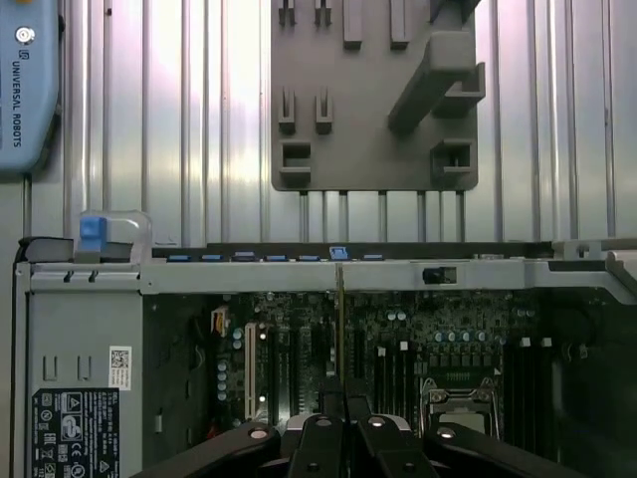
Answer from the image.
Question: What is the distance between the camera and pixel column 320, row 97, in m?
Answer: 0.390 metres.

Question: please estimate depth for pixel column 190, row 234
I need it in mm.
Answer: 395 millimetres.

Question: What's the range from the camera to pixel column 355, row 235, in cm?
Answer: 39.7 centimetres.

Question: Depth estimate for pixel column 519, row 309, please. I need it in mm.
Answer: 373 millimetres.

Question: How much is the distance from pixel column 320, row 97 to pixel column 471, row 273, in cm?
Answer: 24.4 centimetres.

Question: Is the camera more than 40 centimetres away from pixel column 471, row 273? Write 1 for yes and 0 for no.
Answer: 0

